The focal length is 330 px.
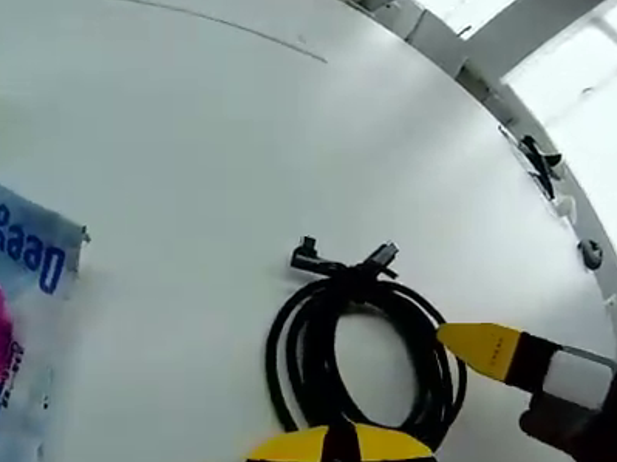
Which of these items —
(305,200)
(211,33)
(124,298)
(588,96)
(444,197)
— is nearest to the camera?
(124,298)

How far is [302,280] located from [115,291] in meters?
0.092

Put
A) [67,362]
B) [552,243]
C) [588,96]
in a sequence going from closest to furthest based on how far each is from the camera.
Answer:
1. [67,362]
2. [552,243]
3. [588,96]

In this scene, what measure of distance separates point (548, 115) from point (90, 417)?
2.813 metres

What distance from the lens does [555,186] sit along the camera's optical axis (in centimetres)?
117.9

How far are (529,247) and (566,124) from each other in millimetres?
2187

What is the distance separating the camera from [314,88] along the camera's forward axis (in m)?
0.304

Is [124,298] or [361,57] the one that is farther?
[361,57]

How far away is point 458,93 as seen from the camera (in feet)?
2.952

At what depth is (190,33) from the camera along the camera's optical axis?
10.00 inches

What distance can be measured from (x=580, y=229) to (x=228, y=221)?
7.648 ft

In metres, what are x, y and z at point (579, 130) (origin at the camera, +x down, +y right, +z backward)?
(-0.843, 1.906, -1.693)

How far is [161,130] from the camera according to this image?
17.2 cm

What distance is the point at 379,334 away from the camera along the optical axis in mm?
174

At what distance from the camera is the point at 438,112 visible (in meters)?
0.550

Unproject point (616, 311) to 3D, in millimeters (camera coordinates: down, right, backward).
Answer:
(408, 1903, -1305)

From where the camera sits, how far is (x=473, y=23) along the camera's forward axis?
2519 mm

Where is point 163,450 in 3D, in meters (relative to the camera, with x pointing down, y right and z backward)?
(0.075, -0.055, -0.089)

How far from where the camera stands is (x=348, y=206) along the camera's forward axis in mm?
224

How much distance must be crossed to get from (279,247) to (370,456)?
0.379 ft

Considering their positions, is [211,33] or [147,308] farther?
[211,33]

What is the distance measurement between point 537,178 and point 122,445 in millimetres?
1502

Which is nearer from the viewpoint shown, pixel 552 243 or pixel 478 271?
pixel 478 271
